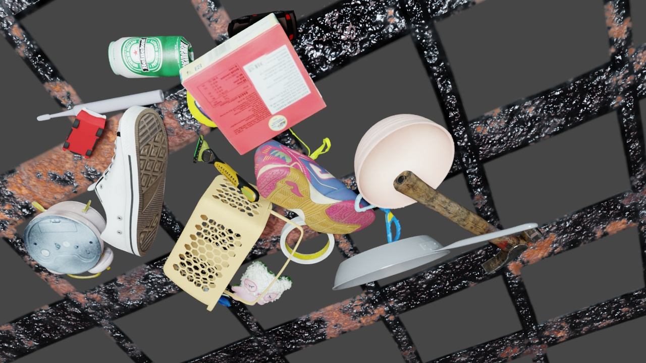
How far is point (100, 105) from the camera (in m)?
0.662
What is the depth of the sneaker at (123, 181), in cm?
70.1
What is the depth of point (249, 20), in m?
0.599
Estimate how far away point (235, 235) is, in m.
0.673
